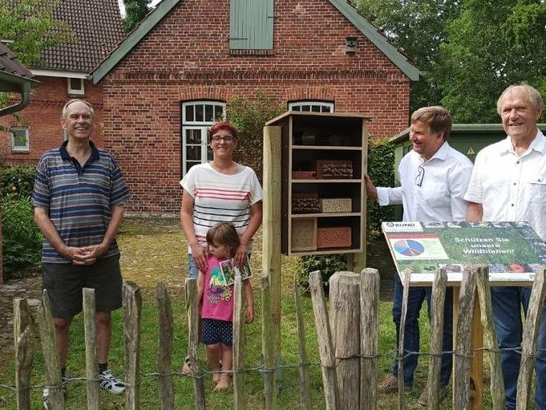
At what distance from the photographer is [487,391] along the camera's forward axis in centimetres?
366

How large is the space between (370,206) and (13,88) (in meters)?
4.61

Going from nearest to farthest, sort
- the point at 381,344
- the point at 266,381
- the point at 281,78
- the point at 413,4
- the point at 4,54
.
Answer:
the point at 266,381 < the point at 381,344 < the point at 4,54 < the point at 281,78 < the point at 413,4

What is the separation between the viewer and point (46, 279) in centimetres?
334

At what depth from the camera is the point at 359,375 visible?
212 centimetres

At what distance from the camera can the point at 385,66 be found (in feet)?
42.7

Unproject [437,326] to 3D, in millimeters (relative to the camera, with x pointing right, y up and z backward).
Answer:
(654, -482, -2142)

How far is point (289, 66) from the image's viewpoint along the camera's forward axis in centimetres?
1318

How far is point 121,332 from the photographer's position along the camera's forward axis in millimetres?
4846

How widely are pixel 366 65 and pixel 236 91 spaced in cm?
323

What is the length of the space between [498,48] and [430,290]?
98.0 feet

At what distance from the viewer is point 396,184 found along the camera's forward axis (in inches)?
304

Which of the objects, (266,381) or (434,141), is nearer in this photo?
(266,381)

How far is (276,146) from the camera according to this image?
358cm

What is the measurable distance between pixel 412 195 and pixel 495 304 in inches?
33.8

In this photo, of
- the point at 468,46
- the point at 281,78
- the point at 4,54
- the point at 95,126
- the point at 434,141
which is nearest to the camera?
the point at 434,141

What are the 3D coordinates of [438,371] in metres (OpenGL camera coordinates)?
(0.68, -0.68, -2.20)

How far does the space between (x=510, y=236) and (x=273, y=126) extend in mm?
1711

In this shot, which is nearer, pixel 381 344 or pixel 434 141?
pixel 434 141

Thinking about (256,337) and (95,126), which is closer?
(256,337)

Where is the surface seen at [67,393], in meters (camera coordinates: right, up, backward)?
(-1.35, -1.24, -3.58)

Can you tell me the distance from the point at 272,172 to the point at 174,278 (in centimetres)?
397

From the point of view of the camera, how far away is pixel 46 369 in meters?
2.08
